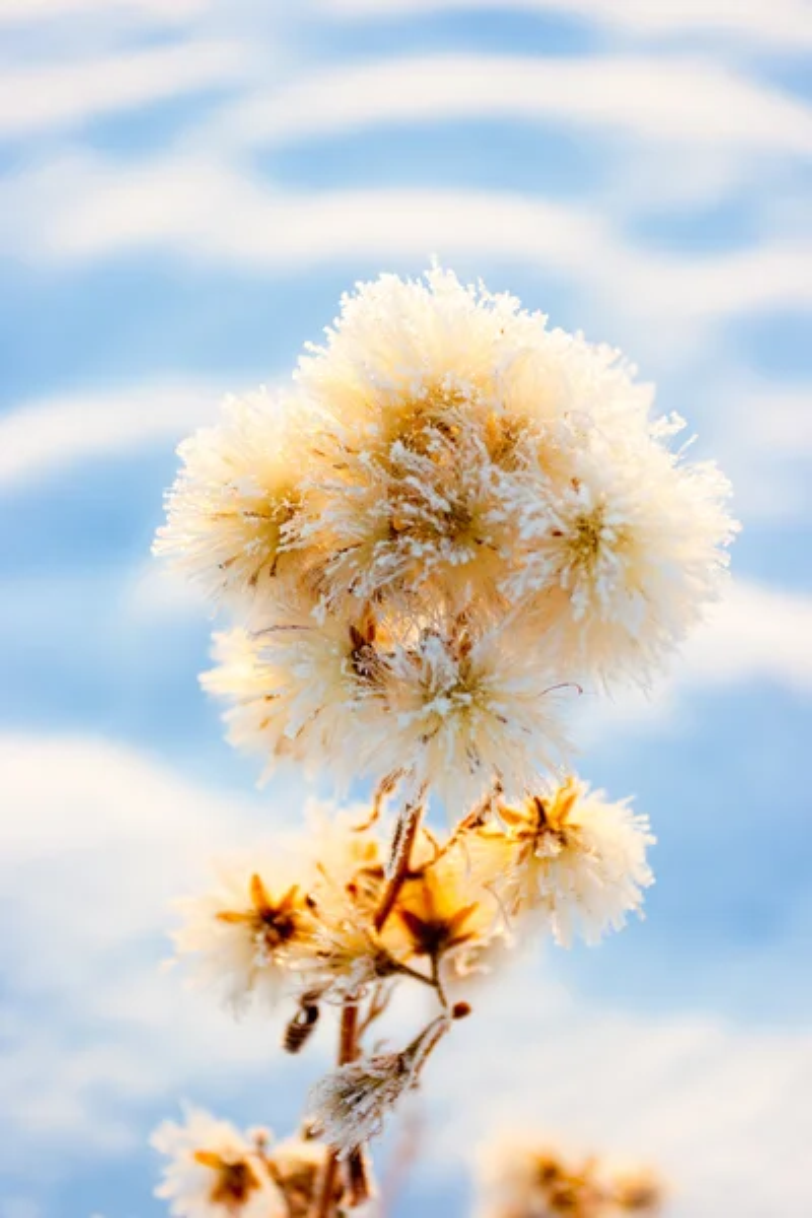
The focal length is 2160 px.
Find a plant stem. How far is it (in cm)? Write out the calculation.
Position in the image: (331, 1158)
Opposite edges: (327, 1216), (352, 1003)
Size in the image = √((352 − 327)² + (1216 − 1003)²) = 214 px
Actual size ≈ 1.9 cm
Depth = focal length × actual size ÷ size in the image = 2160 × 1.9 ÷ 214 = 19.2 cm
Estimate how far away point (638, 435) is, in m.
0.17
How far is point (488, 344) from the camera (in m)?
0.17
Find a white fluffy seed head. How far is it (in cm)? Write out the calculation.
Position in the image: (441, 540)
Opposite edges: (218, 642), (677, 431)
Size in the image = √((677 − 218)² + (642 − 431)²) = 505 px
Actual size ≈ 3.9 cm
Depth = focal length × actual size ÷ size in the image = 2160 × 3.9 ÷ 505 = 16.7 cm
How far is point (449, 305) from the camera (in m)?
0.17
